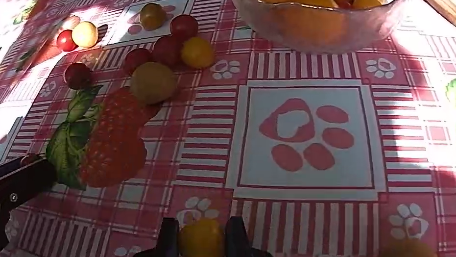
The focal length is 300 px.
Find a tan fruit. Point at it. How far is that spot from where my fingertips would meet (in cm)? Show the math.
Where the fingertips would meet: at (202, 235), depth ≈ 12.9 cm
Tan fruit: at (154, 81), depth ≈ 16.6 cm
Ahead = object depth - fingertip depth = 16.6 - 12.9 = 3.7 cm
Right of the fingertips ≈ -2.7 cm
Down from the fingertips ≈ -7.6 cm
Distance = sqrt(ahead^2 + right^2 + down^2) = sqrt(3.7^2 + (-2.7)^2 + (-7.6)^2) = 8.9 cm
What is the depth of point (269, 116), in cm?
15.4
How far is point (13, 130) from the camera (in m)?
0.217
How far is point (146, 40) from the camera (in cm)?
22.3
